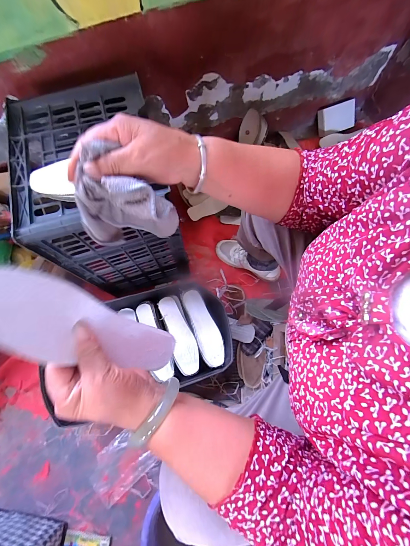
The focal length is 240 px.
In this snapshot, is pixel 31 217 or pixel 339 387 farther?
pixel 31 217

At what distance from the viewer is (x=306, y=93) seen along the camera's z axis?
2.930 ft

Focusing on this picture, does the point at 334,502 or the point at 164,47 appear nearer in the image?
the point at 334,502

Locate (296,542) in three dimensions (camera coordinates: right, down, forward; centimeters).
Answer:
(8.2, 24.2, 21.2)

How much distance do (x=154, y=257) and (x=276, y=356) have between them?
0.483 meters

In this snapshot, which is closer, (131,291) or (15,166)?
(15,166)

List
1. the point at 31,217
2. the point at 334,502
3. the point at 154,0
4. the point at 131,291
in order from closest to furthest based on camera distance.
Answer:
the point at 334,502 < the point at 31,217 < the point at 154,0 < the point at 131,291

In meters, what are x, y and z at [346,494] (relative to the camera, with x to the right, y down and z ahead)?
(0.117, 0.183, 0.194)

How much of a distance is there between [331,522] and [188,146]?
1.198 ft

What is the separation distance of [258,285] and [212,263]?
0.182 metres

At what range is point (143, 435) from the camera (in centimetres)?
23.4

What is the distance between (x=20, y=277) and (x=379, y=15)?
1.176 m

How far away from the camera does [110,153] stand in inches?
9.20

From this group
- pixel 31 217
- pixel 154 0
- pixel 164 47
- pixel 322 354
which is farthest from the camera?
pixel 164 47

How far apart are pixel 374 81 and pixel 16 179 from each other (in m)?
1.307

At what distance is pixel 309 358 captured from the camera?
26.8 centimetres

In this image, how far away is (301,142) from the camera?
1.032m

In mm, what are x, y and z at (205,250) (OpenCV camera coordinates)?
(3, -82, 880)

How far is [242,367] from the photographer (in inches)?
28.63

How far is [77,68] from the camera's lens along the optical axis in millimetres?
573

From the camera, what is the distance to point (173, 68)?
64.5 centimetres

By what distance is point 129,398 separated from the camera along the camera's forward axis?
227mm

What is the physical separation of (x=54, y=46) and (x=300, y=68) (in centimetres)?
72.8
